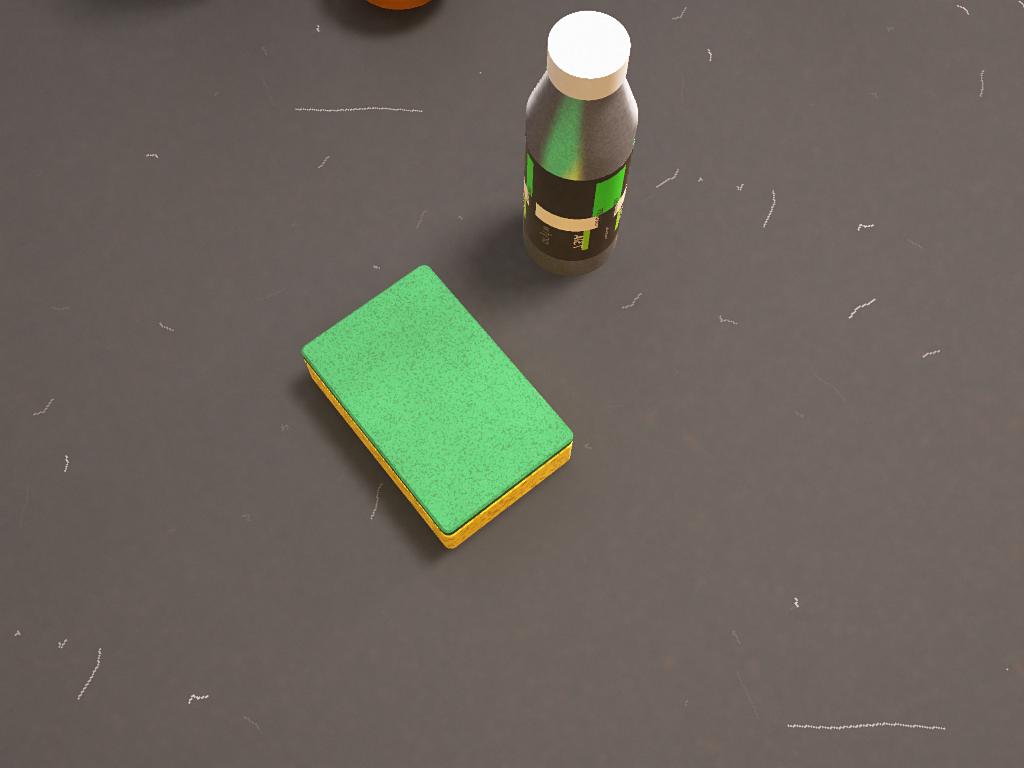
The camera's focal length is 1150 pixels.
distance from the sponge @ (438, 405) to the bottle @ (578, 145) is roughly twelve centimetres
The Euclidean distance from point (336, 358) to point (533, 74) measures nineteen centimetres.
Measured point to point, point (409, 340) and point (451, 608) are eleven centimetres apart.
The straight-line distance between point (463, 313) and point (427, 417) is five centimetres.
